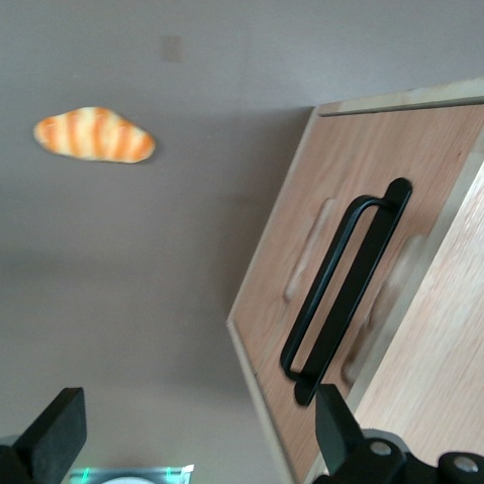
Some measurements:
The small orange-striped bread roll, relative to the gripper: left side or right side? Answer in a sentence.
Measured against the claw, the small orange-striped bread roll lies left.

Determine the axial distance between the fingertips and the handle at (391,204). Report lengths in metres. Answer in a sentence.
The approach-axis offset between the TCP and the handle at (391,204) is 0.144 metres.

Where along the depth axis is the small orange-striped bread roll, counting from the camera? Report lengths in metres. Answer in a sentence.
The depth of the small orange-striped bread roll is 0.454 metres.

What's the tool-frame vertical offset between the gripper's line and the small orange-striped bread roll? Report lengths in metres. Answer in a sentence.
In the gripper's frame, the small orange-striped bread roll sits relative to its pointing line, up or down, at 0.135 metres up.

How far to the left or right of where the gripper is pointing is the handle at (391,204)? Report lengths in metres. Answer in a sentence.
The TCP must translate sideways to align with the handle at (391,204), by 0.138 metres to the right.

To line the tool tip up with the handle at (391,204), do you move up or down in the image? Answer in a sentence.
Judging by the wrist camera, the tool tip reaches alignment with the handle at (391,204) by moving up.

